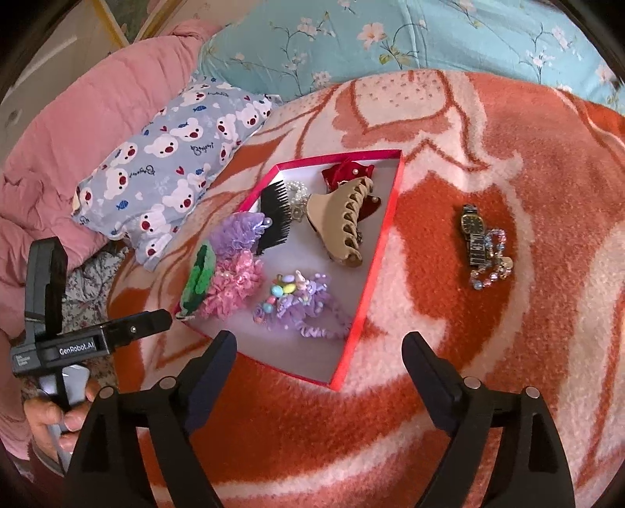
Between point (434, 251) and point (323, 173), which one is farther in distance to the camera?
point (323, 173)

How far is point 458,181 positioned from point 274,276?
0.831 ft

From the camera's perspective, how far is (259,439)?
153mm

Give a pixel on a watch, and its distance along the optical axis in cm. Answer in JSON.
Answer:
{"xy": [475, 234], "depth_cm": 19.5}

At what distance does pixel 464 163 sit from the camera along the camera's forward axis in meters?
0.265

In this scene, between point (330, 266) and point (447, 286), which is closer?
point (447, 286)

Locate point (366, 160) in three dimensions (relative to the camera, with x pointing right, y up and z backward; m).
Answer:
(0.067, 0.148, -0.305)

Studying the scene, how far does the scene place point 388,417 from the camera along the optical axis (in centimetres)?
14.3

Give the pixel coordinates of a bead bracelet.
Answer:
(492,262)

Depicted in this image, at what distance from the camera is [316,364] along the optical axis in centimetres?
17.9

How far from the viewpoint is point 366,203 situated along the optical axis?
26.6 centimetres

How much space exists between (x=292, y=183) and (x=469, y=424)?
0.341 m

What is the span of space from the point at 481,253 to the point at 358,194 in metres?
0.138

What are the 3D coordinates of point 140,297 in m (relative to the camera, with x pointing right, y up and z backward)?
(-0.335, -0.055, -0.365)

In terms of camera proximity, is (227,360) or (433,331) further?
(433,331)

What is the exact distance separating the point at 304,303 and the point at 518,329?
17.3 cm

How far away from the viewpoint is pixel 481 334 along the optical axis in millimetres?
149

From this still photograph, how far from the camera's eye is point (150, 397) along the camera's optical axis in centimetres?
5.9

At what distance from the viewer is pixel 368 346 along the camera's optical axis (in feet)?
0.586

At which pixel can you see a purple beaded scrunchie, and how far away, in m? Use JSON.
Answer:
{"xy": [301, 301], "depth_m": 0.188}
